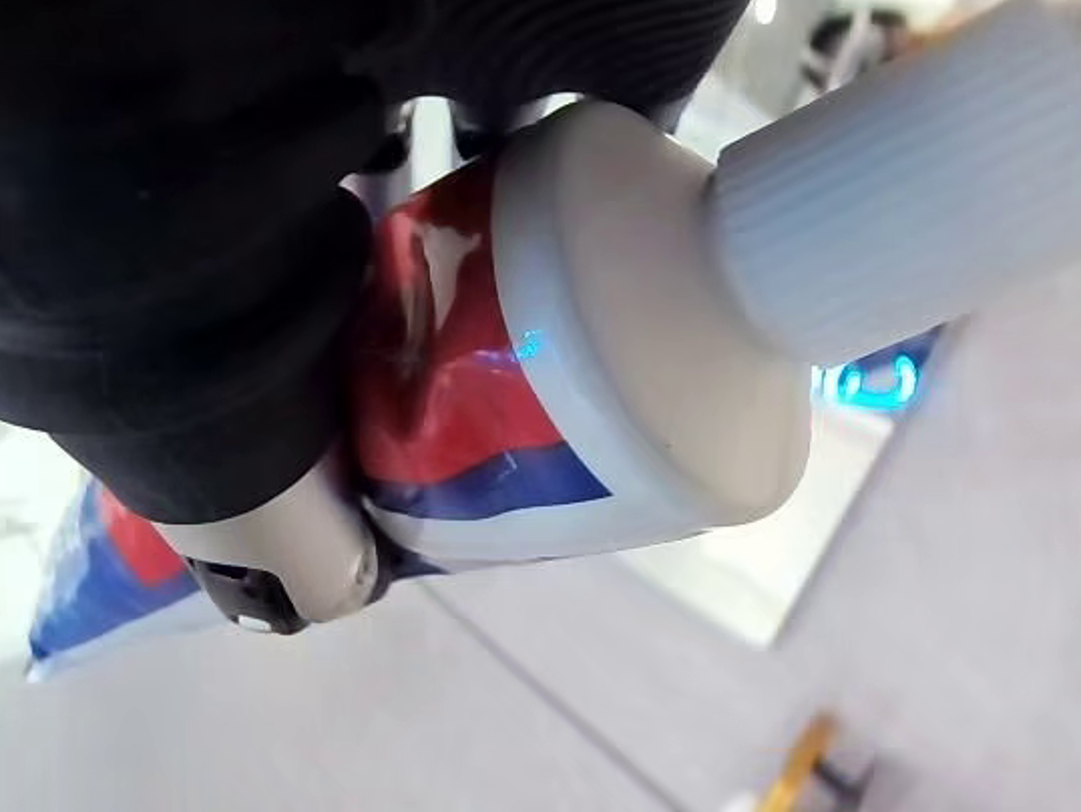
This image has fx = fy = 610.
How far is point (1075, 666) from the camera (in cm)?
38.7
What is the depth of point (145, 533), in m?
0.13
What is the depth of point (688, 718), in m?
0.59
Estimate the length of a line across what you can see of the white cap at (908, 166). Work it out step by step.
Actual span: about 2.7 cm
Opposite edges: (867, 76), (973, 306)
Span in the image = sqrt((973 - 867)^2 + (306 - 76)^2) = 253 px
